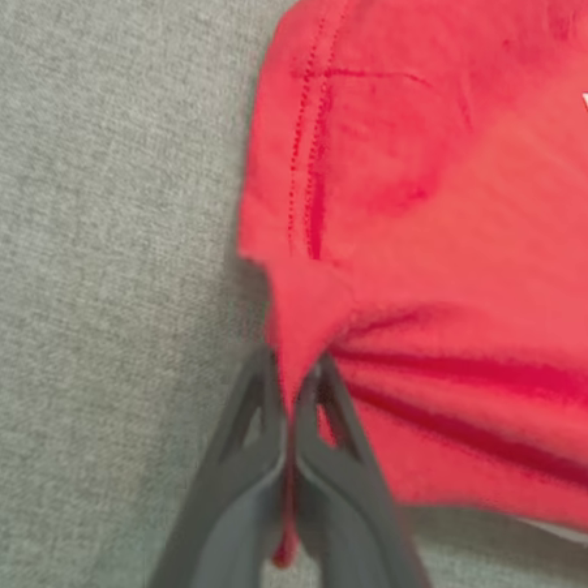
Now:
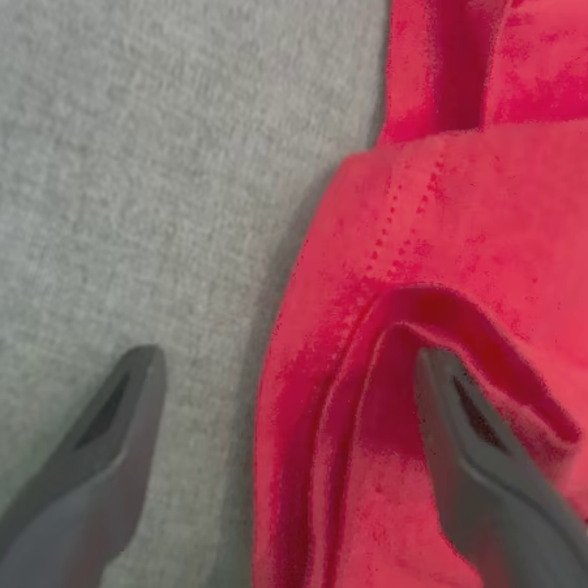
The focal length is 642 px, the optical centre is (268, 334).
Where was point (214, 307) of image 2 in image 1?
[187, 297]
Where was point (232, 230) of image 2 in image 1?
[195, 242]
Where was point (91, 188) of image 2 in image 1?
[84, 216]
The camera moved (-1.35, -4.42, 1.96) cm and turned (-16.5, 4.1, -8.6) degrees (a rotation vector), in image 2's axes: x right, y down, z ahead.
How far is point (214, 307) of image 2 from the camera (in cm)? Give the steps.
In image 1: (187, 297)
Lens distortion: small
With the camera's turn undone = (187, 297) rotated by (16.5, -4.1, 8.6) degrees = (155, 85)
Parallax in y = 85 - 307 = -222 px
Pixels from centre = 85 - 334 = -249 px
Depth = (focal length * move down - pixels from centre * move ahead) / parallax = (642 * (-4.42) - (-249) * 1.96) / (-222) = (-2837.64 - (-488.04)) / (-222) = -2349.6 / (-222) = 10.6 cm
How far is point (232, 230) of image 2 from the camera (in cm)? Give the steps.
In image 1: (195, 242)
Lens distortion: small
With the camera's turn undone = (195, 242) rotated by (16.5, -4.1, 8.6) degrees = (170, 23)
Parallax in y = 23 - 230 = -207 px
Pixels from centre = 23 - 334 = -311 px
Depth = (focal length * move down - pixels from centre * move ahead) / parallax = (642 * (-4.42) - (-311) * 1.96) / (-207) = (-2837.64 - (-609.56)) / (-207) = -2228.08 / (-207) = 10.8 cm
